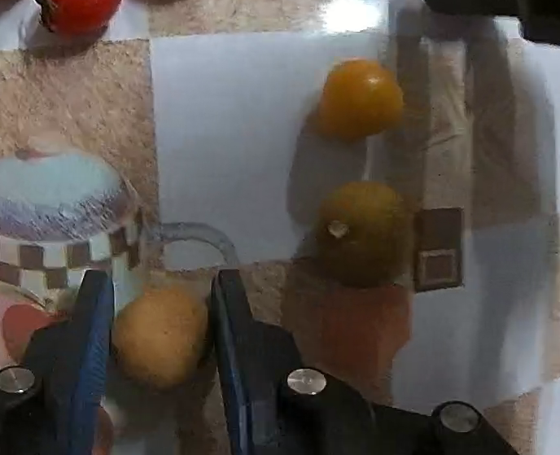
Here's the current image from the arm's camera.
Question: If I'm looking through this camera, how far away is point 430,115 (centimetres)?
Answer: Around 15.1 cm.

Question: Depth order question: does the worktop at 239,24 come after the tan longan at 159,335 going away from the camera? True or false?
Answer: True.

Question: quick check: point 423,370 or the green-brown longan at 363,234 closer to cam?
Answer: The green-brown longan at 363,234.

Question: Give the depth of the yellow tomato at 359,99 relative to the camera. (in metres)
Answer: Around 0.124 m.

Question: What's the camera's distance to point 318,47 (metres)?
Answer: Around 0.140 m.

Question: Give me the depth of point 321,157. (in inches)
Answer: Around 5.6 in.

